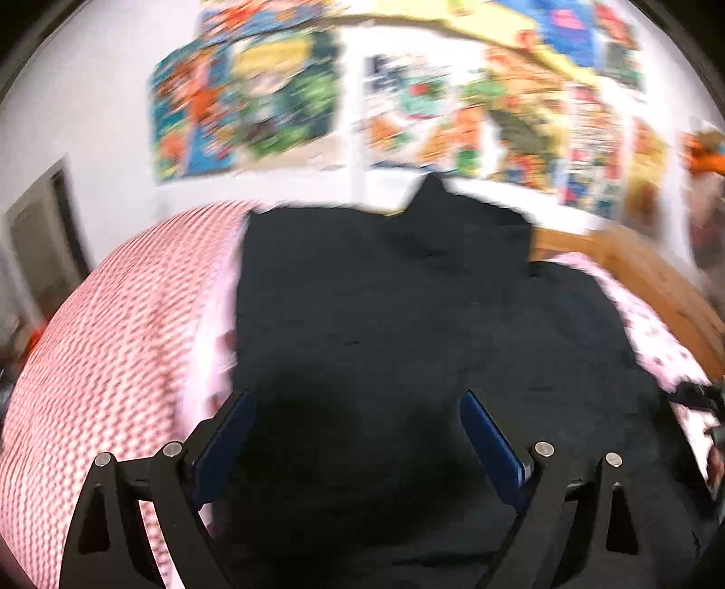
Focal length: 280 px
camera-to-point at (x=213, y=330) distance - 20 centimetres
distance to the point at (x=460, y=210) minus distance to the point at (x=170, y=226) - 9 centimetres
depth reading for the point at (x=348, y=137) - 52 centimetres
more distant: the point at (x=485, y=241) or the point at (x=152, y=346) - The point at (x=485, y=241)
